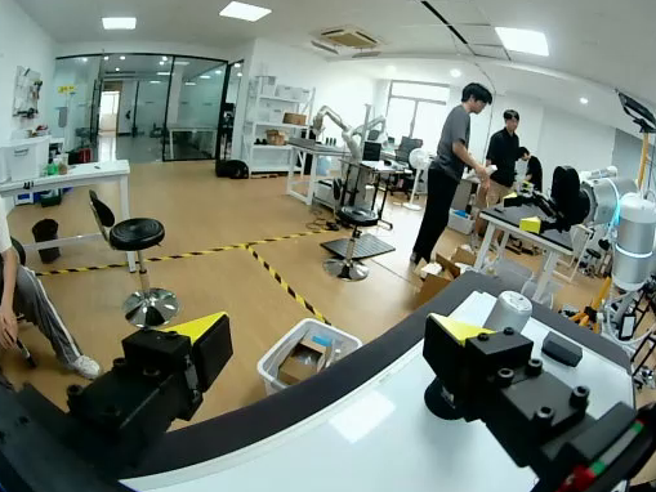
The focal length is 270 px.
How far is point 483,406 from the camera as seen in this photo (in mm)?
63

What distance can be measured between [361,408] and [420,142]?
18.590ft

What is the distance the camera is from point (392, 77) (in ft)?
17.102

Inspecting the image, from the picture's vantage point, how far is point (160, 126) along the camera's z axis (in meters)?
4.654

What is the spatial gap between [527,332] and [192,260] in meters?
2.120

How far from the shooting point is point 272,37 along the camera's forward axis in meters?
3.921

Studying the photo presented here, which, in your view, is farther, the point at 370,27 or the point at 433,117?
the point at 433,117

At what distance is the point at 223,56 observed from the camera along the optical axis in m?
4.744

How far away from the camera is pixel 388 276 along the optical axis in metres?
2.266

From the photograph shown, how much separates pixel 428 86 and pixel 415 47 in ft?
6.545

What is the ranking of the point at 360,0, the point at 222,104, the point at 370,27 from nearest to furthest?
the point at 360,0 → the point at 370,27 → the point at 222,104

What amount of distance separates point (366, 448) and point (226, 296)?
1575 millimetres

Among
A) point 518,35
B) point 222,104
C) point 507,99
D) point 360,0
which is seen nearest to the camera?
point 518,35

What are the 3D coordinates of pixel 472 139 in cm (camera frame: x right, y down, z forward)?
(283.6, -203.3, 450.3)

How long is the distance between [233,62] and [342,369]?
6336 mm

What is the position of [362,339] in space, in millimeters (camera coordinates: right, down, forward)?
(201, 551, 1529)

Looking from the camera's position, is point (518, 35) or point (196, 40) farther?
point (196, 40)

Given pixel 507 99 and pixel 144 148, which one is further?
pixel 144 148

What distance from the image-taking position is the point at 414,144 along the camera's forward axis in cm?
520.3

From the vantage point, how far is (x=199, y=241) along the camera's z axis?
2241 millimetres

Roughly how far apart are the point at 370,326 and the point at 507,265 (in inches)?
67.74

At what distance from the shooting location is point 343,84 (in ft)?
17.229

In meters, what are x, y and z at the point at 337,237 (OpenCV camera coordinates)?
(0.093, -0.087, 2.836)
